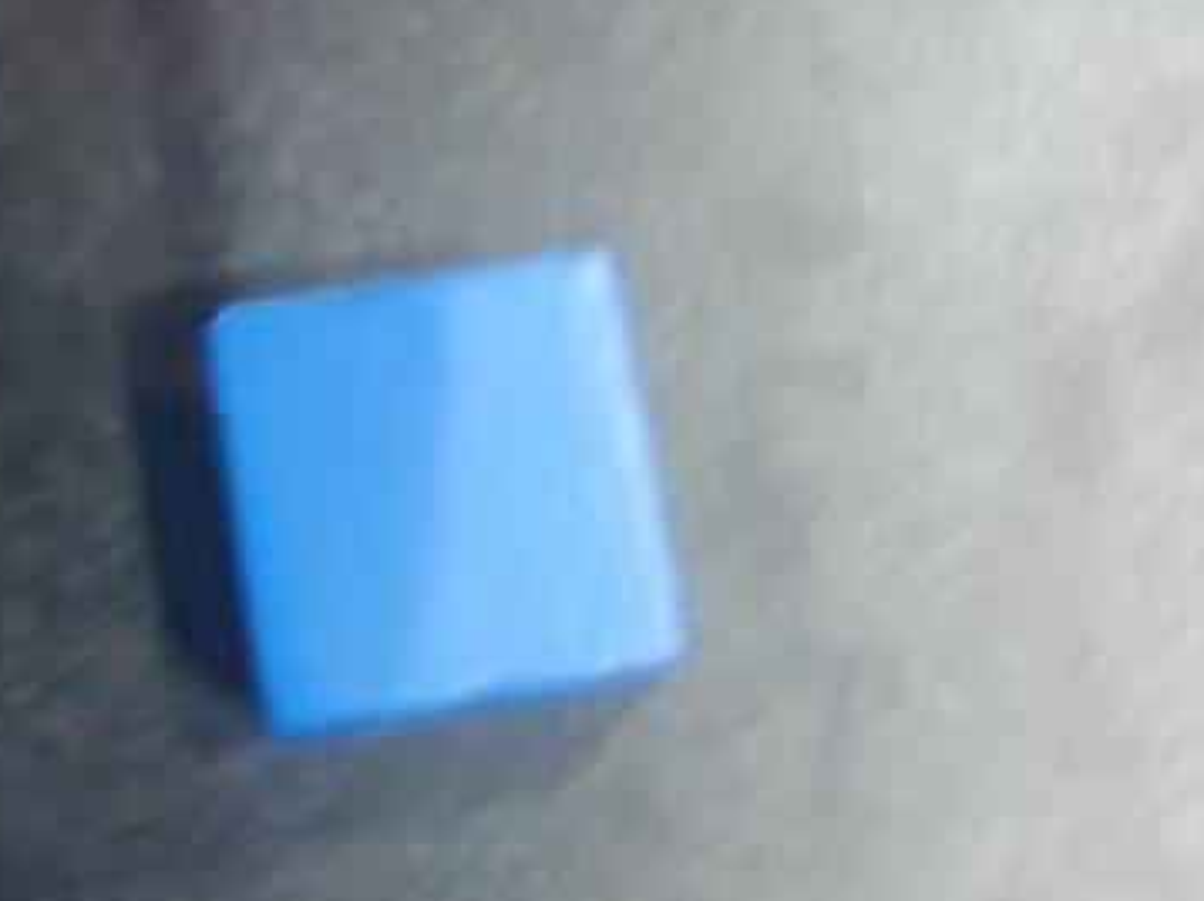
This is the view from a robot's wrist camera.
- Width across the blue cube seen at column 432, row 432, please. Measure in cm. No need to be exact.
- 3 cm
